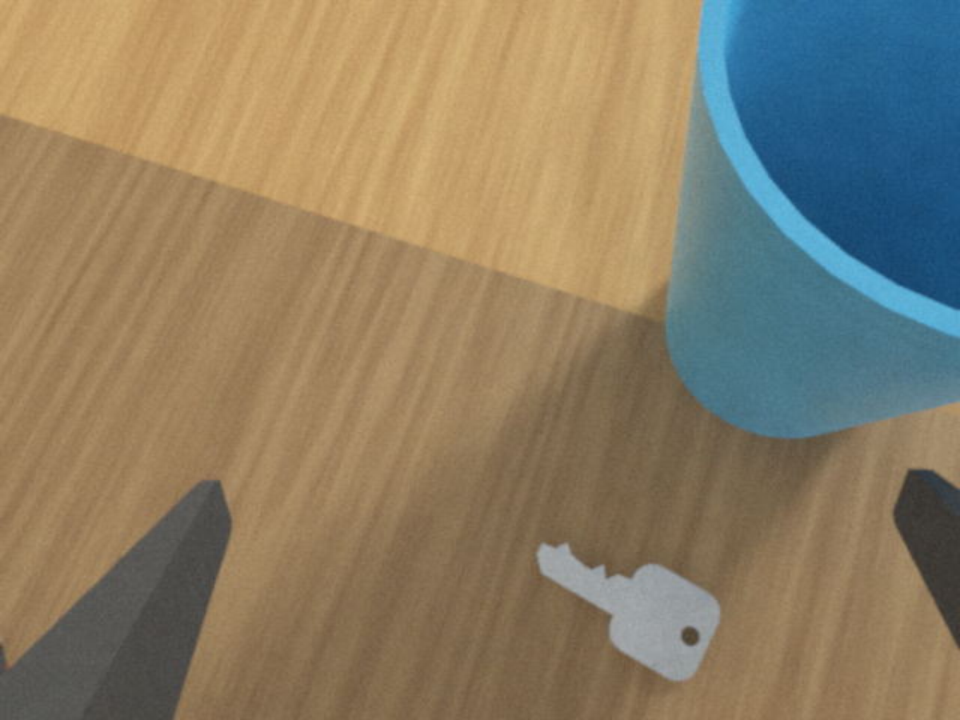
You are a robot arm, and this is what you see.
Operator: With a tolerance of 2 in, is the gripper pointed at the cup?
Robot: no
Operator: In the photo, does the key appear to the left of the hand?
Robot: no
Operator: Should the end effector go left or right so it's aligned with the surface at (651,614)?
Robot: From what I can see, right.
Operator: Quick check: fingertips to the surface at (651,614), along the approach axis, how far?
Robot: I'd say 0.7 in.
